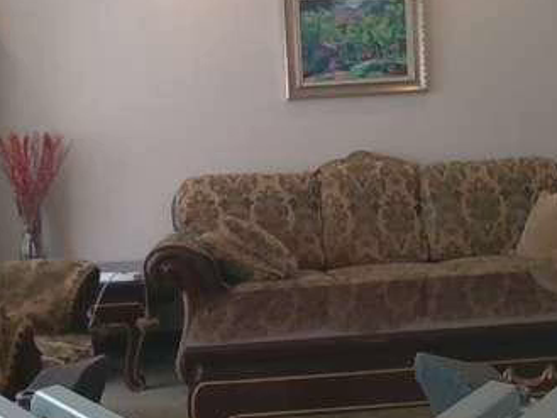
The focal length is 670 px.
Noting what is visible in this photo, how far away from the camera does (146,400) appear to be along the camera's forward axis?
284.4 centimetres

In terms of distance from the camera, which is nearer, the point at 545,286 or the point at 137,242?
the point at 545,286

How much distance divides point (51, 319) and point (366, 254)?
5.885 ft

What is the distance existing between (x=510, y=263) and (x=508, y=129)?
3.173 ft

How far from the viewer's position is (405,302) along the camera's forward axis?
2119 millimetres

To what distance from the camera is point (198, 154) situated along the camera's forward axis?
12.346 ft

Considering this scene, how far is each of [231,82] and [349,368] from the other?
2365 millimetres

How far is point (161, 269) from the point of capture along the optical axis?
112.08 inches

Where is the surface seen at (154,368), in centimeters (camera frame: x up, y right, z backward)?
(-80.5, -62.5, -332.8)

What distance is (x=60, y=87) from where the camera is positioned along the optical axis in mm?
3681

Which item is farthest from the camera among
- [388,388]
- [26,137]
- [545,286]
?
[26,137]

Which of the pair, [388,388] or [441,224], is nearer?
[388,388]

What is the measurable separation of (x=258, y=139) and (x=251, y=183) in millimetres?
376

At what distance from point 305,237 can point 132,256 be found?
100.6 cm

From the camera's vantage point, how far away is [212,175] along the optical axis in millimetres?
3771

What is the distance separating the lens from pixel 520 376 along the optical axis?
1788 mm

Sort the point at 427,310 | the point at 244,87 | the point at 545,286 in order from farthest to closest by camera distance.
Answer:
the point at 244,87, the point at 545,286, the point at 427,310

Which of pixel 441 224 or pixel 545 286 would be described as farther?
pixel 441 224

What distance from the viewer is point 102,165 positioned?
3.715 m

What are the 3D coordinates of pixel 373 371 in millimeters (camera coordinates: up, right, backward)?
(-422, 244, -1745)

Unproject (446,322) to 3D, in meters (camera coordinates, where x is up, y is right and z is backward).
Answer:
(-0.300, 0.440, -1.791)

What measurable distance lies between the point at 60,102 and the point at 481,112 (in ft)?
7.849

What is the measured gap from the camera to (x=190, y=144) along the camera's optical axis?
3757mm
